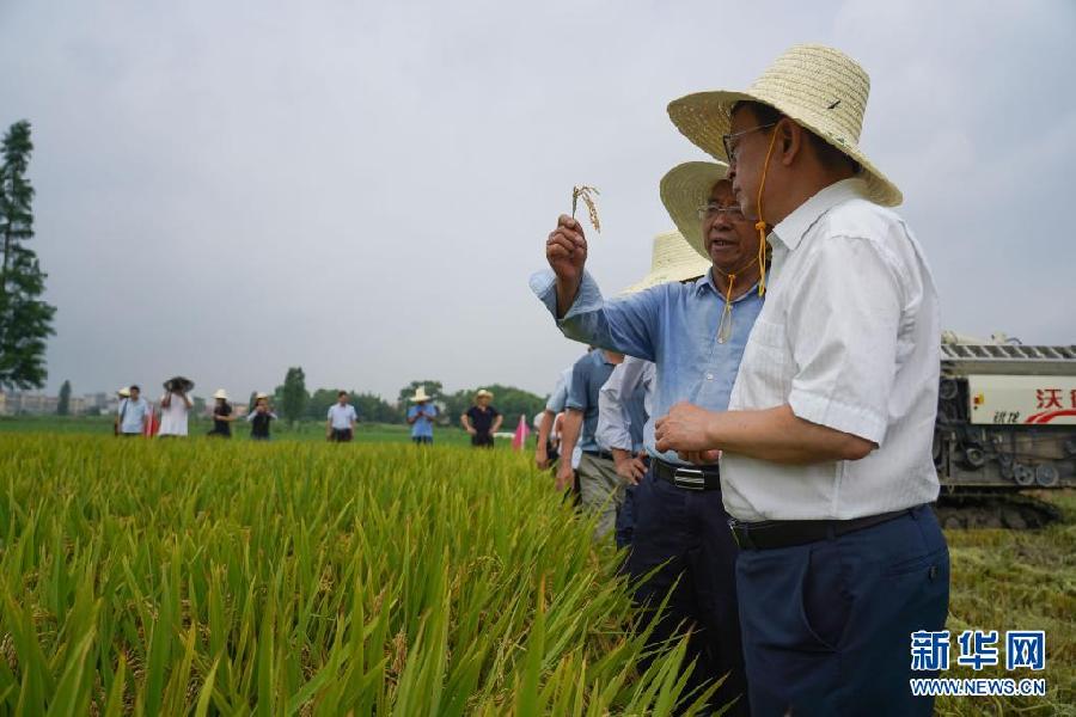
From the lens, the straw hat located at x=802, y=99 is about 1.63 metres away.
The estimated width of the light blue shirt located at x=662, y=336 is 0.53 metres.
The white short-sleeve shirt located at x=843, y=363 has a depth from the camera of 1.39 metres.
